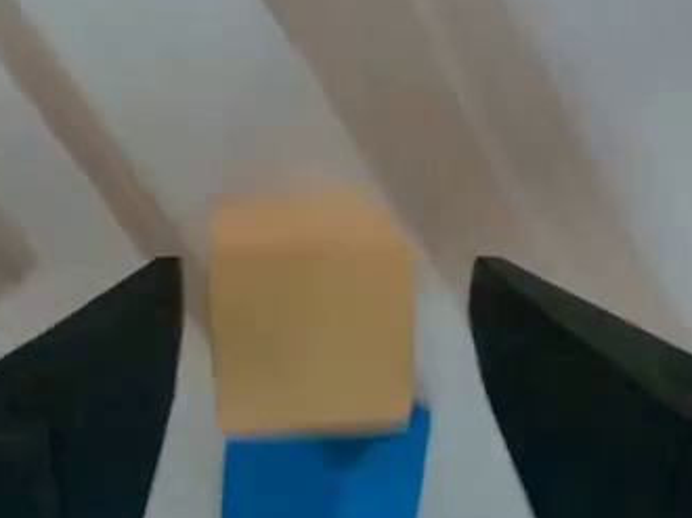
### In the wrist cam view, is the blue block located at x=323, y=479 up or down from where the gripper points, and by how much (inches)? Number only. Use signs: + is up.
-1.4

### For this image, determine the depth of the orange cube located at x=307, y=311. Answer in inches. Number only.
3.8

